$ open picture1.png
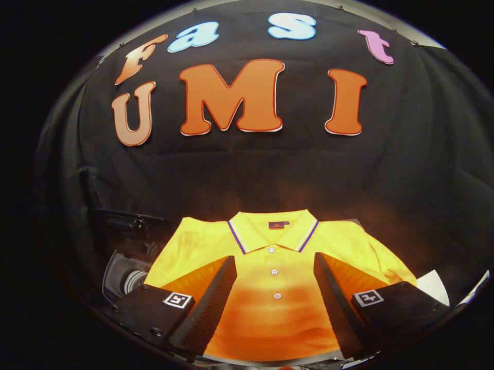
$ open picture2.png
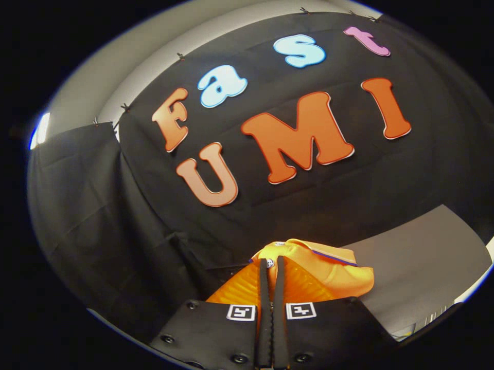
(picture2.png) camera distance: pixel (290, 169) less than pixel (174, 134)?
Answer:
yep
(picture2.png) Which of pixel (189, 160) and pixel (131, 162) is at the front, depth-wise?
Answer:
I'd say pixel (189, 160).
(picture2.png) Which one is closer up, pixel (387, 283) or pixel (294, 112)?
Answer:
Pretty sure it's pixel (387, 283).
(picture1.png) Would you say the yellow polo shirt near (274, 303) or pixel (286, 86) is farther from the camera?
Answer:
Pixel (286, 86), I'd say.
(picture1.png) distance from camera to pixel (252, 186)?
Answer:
Approximately 71.1 cm.
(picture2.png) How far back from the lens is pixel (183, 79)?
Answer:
It's about 71.5 cm away.
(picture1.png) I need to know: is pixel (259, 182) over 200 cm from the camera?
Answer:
nope
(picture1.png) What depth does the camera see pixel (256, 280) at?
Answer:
Pixel (256, 280) sits about 19.6 cm away.
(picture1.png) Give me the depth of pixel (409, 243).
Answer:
I'd say 62.2 cm.
